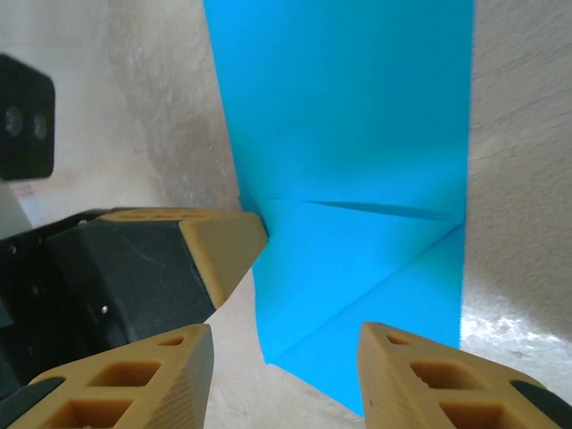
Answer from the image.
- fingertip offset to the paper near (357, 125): 2.2 centimetres right, 4.8 centimetres up, 4.0 centimetres forward
